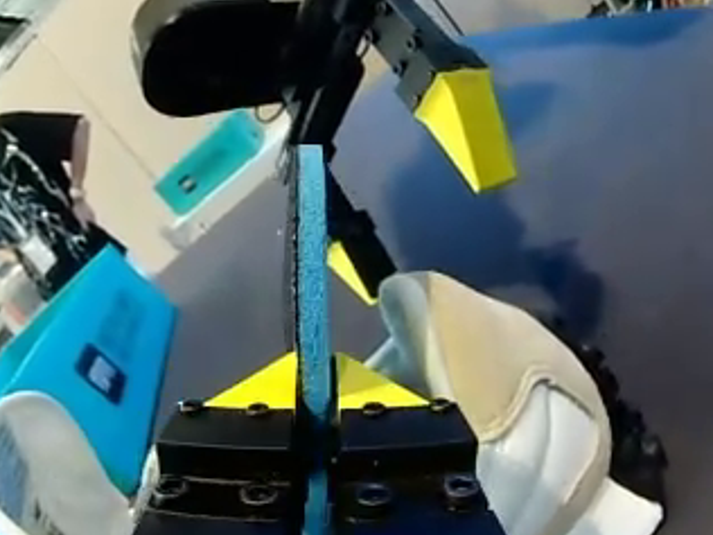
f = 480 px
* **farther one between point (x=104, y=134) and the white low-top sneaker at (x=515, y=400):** point (x=104, y=134)
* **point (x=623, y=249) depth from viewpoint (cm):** 22.8
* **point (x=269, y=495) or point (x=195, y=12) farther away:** point (x=195, y=12)
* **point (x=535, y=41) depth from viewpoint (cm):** 51.4
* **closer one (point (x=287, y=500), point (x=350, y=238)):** point (x=287, y=500)
